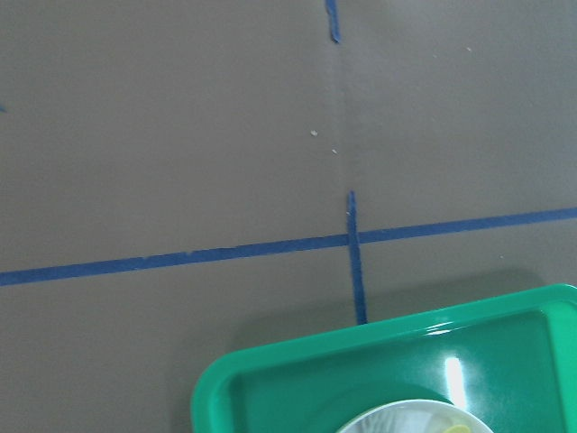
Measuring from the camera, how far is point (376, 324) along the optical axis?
13.26 inches

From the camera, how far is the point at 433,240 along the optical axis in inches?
14.94

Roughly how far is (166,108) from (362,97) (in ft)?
0.55

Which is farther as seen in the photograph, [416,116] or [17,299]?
[416,116]

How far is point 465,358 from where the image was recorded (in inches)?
14.50

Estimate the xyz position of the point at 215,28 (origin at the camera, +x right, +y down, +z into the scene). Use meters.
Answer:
(-0.061, -0.158, 0.348)

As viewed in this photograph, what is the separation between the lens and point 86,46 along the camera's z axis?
32.5cm

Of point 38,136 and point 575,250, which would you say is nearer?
point 38,136

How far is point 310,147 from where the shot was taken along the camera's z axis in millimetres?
357

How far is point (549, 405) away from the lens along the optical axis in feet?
1.24

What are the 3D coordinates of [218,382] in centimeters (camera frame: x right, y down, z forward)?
(-5.2, 12.3, 31.2)

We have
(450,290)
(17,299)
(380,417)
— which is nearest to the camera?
(17,299)

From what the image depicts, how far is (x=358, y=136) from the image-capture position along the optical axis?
368 millimetres

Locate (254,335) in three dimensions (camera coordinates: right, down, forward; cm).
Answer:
(-2.7, 9.4, 33.8)

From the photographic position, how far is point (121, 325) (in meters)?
0.31

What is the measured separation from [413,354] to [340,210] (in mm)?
139

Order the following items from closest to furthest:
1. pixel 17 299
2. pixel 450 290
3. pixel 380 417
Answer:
pixel 17 299 < pixel 380 417 < pixel 450 290

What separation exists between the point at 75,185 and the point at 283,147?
16.4cm

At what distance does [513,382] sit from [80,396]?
0.36 metres

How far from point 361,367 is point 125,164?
0.25 metres

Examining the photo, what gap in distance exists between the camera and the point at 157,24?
0.34 metres

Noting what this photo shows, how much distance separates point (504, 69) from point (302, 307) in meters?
0.30
